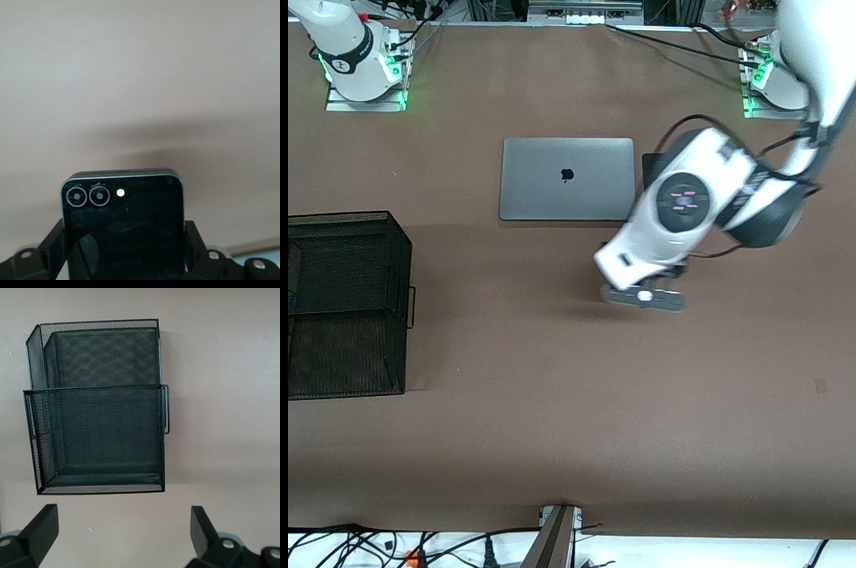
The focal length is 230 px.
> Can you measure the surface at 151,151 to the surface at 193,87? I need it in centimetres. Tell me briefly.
Somewhere around 9.9cm.
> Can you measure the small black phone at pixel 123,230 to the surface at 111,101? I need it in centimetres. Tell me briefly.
Somewhere around 18.3cm.
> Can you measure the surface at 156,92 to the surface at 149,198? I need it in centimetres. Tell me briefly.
Somewhere around 18.0cm.
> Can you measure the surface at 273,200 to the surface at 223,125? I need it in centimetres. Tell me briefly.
Somewhere around 14.2cm.
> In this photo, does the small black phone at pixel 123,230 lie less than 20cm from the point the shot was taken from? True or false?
True
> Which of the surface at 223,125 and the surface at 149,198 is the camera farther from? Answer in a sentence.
My answer is the surface at 223,125.
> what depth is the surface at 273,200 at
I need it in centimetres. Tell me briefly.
Around 33.2cm.
